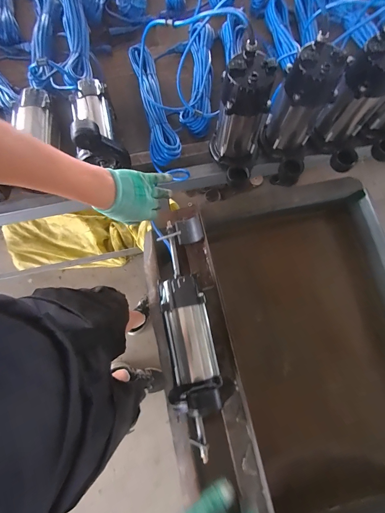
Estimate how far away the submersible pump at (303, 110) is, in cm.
57.0
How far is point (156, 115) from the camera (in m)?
0.624
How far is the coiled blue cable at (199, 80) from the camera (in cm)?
69.0
